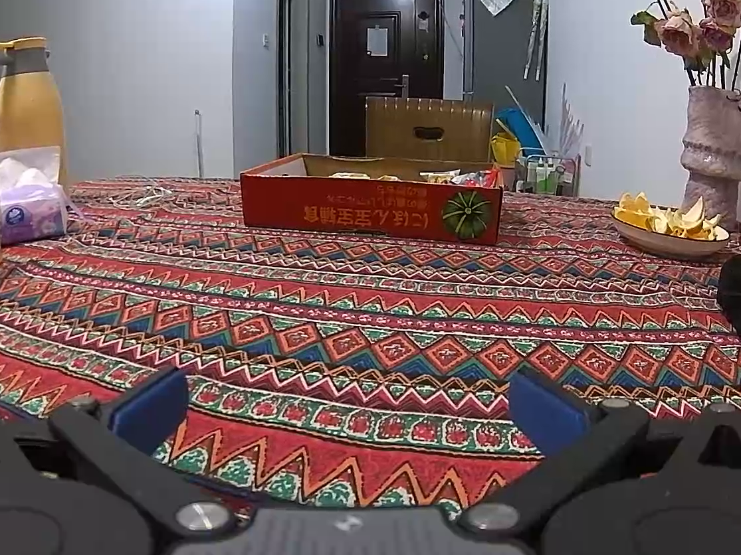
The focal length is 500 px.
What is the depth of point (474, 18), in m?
2.95
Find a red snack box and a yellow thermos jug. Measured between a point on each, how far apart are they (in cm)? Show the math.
Red snack box: at (291, 191), depth ≈ 61.2 cm
Yellow thermos jug: at (22, 95), depth ≈ 65.5 cm
Offset across the image ≈ 50.7 cm
Depth offset = 65.5 - 61.2 = 4.3 cm
Total distance = sqrt(offset across the image^2 + depth offset^2) = sqrt(50.7^2 + 4.3^2) = 50.9 cm
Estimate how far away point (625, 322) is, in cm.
36.7
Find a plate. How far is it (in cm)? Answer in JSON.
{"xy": [660, 245], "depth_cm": 51.8}
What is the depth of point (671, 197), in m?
1.09
